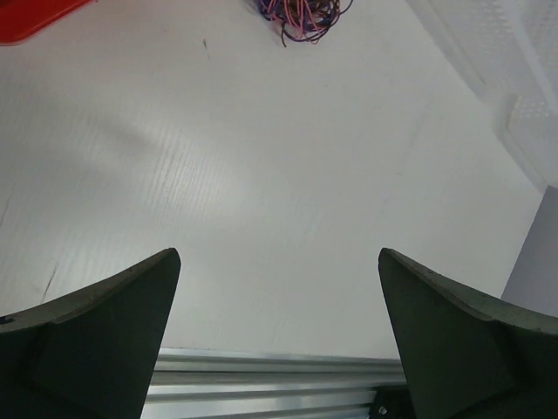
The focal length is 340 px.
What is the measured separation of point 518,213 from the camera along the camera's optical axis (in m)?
0.700

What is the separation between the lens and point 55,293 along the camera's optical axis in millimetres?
265

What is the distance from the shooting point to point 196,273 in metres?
0.327

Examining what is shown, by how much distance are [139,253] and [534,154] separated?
674 mm

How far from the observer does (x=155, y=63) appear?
0.264 meters

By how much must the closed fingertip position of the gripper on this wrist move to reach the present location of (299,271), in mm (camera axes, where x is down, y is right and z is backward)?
(48, 23, -250)

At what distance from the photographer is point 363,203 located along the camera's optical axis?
43.1cm

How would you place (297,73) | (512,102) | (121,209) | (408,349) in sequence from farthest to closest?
(512,102)
(297,73)
(121,209)
(408,349)

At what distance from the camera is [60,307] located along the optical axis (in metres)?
0.082

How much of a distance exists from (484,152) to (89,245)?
588 mm

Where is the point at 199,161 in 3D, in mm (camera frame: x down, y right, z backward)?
(-48, -72, -302)

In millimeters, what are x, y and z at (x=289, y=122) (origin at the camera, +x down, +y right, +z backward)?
(-92, 8, -342)

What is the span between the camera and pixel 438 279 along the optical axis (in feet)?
0.340

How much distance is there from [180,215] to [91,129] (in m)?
0.098

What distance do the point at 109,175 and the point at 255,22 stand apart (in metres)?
0.181

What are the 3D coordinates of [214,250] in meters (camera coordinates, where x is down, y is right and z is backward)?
(0.034, -0.065, -0.332)

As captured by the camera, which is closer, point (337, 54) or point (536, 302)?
point (337, 54)

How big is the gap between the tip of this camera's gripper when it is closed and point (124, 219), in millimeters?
182

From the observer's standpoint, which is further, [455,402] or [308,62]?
[308,62]

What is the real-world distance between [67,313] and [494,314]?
9.7 centimetres

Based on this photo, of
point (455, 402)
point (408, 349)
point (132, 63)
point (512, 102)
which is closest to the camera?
point (455, 402)

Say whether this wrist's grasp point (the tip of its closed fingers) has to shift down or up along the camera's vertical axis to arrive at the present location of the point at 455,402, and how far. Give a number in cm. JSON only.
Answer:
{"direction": "down", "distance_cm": 3.0}

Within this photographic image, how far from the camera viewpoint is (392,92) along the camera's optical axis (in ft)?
1.355

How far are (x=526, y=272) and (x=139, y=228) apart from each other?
86.7 cm

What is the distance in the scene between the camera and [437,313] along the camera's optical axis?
94 mm

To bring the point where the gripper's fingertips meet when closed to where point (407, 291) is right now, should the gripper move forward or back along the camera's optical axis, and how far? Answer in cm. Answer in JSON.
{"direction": "back", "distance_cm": 3.3}
